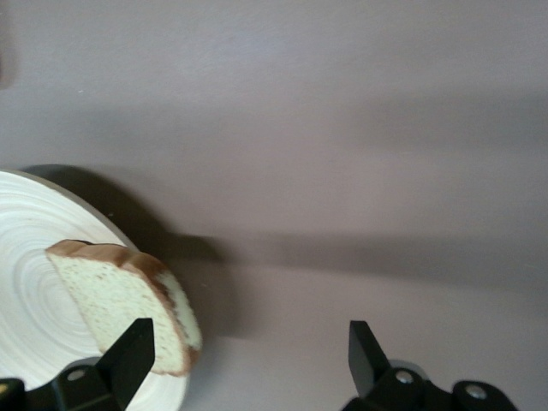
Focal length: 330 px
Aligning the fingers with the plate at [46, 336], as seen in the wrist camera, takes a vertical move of 102 millimetres down.
